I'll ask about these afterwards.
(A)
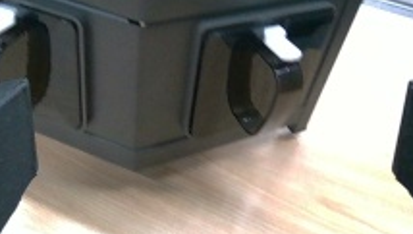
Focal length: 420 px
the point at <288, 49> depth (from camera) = 0.211 m.
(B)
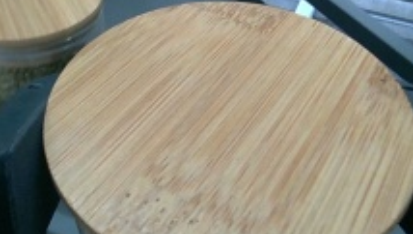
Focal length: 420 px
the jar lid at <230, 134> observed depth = 0.070 m.
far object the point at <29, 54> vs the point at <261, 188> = The point at <29, 54>.
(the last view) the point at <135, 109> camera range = 0.073 m.
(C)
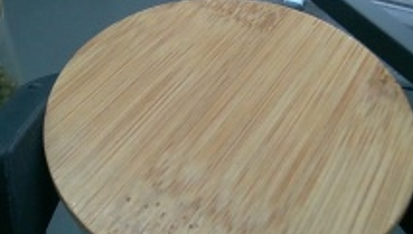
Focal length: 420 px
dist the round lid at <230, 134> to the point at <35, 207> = 0.038 m.
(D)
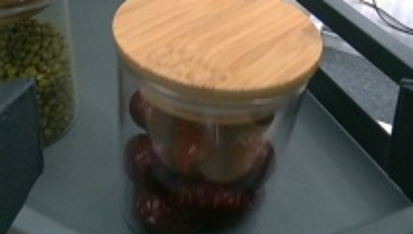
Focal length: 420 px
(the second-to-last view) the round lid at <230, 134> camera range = 0.072 m.
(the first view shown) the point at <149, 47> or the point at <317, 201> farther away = The point at <317, 201>.
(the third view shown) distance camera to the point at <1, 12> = 0.119 m.
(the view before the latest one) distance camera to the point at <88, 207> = 0.062 m.
